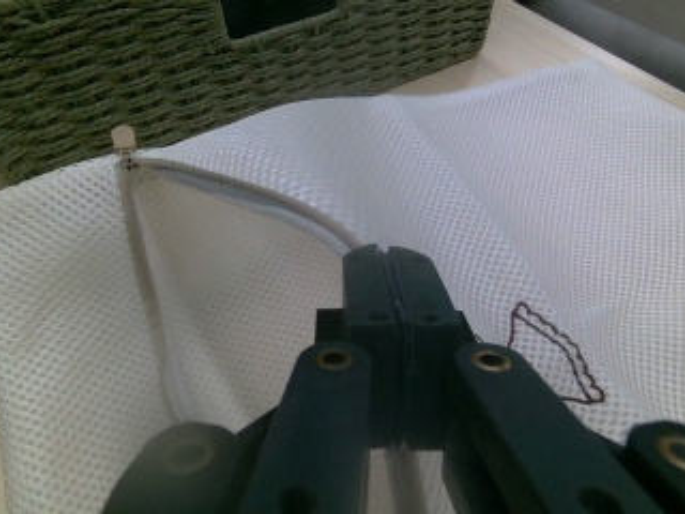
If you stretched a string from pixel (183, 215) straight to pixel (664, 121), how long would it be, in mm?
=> roughly 334mm
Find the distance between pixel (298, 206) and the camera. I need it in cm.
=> roughly 15.6cm
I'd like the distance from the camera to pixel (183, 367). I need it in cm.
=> roughly 16.1cm
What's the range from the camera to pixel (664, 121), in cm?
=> roughly 32.5cm
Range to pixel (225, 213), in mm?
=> roughly 166mm
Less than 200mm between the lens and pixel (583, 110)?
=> nope
